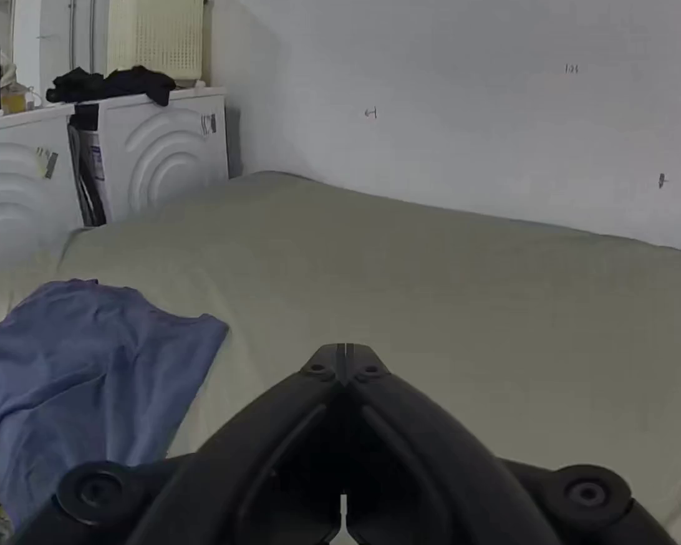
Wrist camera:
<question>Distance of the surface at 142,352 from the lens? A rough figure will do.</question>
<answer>46 centimeters</answer>
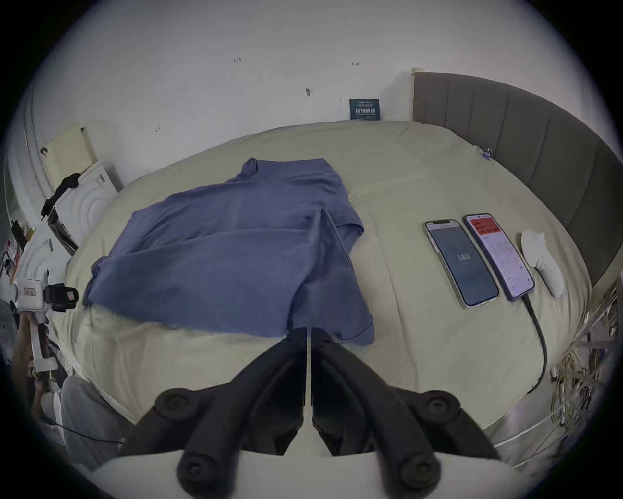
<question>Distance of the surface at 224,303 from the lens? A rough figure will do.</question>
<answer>18 centimeters</answer>
